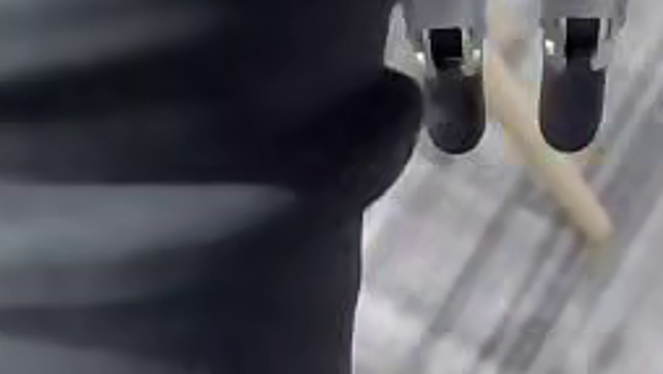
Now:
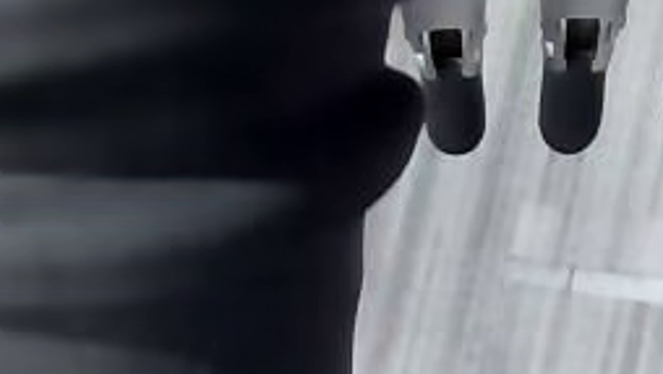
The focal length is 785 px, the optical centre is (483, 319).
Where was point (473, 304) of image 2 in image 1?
out of view
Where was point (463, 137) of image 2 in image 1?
on the gripper
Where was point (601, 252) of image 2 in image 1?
out of view
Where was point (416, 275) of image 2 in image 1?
out of view
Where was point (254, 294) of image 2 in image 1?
on the gripper
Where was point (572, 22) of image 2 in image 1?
on the gripper
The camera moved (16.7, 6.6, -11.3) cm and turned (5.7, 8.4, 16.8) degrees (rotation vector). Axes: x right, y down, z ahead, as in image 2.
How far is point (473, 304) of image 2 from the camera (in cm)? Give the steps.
Same point in image 1: out of view, so can't triangulate
Depth ≈ 69.9 cm
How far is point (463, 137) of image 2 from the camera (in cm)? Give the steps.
Same point in image 1: it moves with the camera, so can't triangulate
Depth ≈ 17.8 cm
